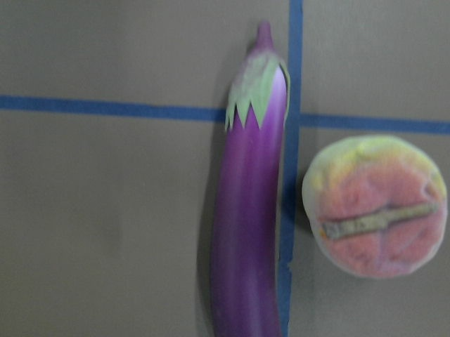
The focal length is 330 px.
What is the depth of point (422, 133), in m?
0.232
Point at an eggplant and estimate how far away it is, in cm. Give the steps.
Location: (250, 210)
Edges: (220, 178), (279, 181)
Apparent span = √((279 − 220)² + (181 − 178)²) = 59 px
True span ≈ 3.7 cm
Distance = focal length × true span / apparent span = 330 × 3.7 / 59 = 20.7 cm
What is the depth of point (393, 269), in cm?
16.9
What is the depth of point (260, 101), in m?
0.191
